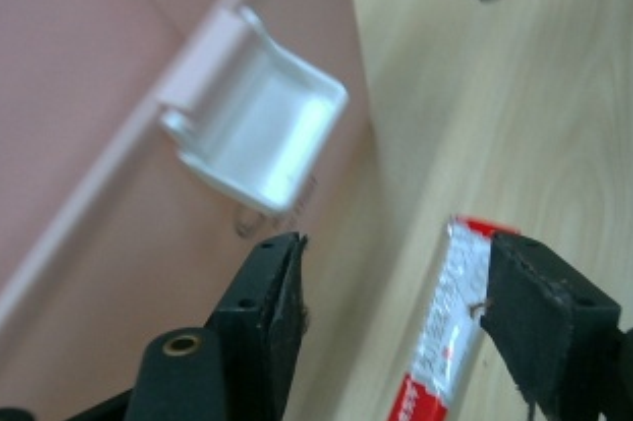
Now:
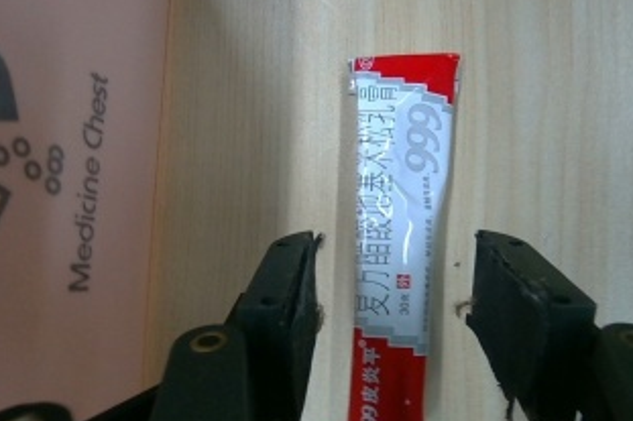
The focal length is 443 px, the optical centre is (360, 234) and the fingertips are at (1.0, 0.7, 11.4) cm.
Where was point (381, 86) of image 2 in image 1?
[468, 236]
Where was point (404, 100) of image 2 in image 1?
[479, 246]
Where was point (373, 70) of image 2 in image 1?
[466, 225]
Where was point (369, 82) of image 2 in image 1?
[460, 231]
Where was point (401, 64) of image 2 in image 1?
[484, 225]
